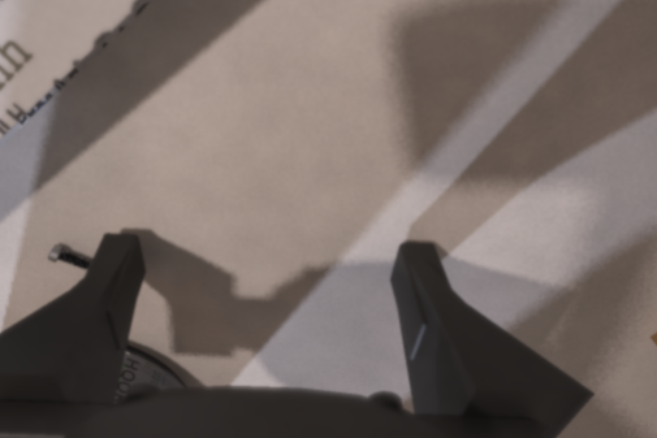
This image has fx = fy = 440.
From the wrist camera view, how far is the bolt from the fingertips? 0.054 m
The spot at pixel column 164, row 31, left of the hand or right of it? left
Report the distance the spot at pixel column 107, row 178 lies ahead of the fingertips along the gripper's heading. 0.006 m
side-to-side offset of the spot at pixel column 107, row 178 from fingertips 0.040 m to the left
What is the projected distance from the fingertips to the spot at pixel column 164, row 31 along the approach direction? 0.007 m
